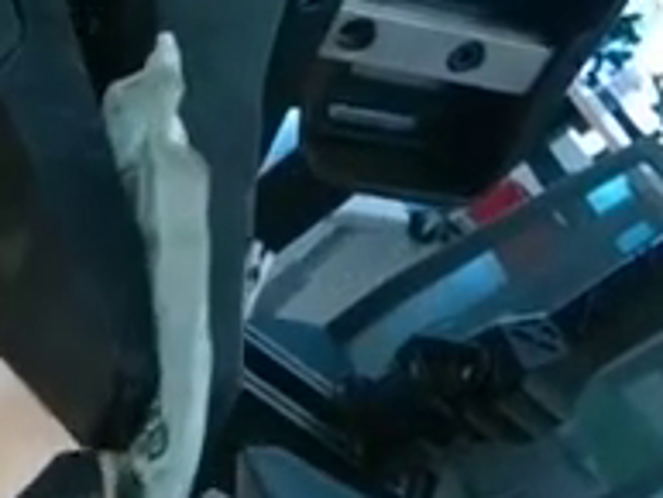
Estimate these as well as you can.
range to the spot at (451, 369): 81.9 centimetres
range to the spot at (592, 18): 19.2 centimetres
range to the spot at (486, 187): 20.8 centimetres
